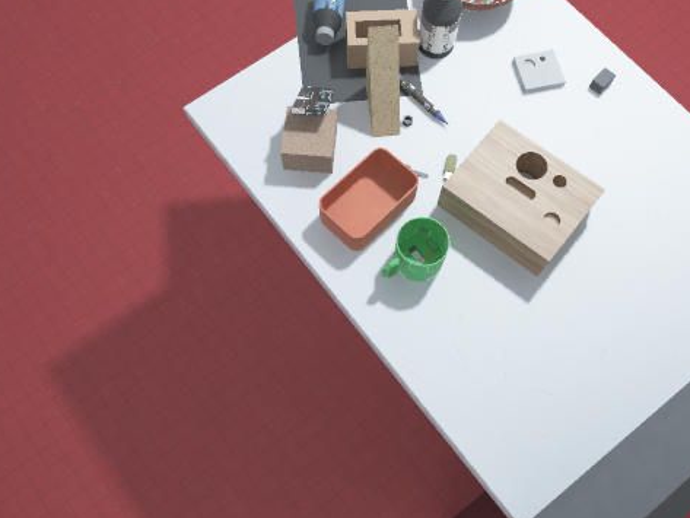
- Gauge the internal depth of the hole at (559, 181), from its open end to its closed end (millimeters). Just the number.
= 17
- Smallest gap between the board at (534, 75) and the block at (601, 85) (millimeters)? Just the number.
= 41
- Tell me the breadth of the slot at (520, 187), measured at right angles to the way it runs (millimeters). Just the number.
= 18
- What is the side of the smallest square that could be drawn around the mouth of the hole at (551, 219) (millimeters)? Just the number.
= 25
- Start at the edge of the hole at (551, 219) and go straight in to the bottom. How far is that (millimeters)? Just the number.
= 8
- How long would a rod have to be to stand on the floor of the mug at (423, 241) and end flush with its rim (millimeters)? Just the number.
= 61
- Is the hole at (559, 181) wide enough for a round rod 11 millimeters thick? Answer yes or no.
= yes
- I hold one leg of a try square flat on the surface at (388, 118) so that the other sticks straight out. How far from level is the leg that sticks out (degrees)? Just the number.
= 36
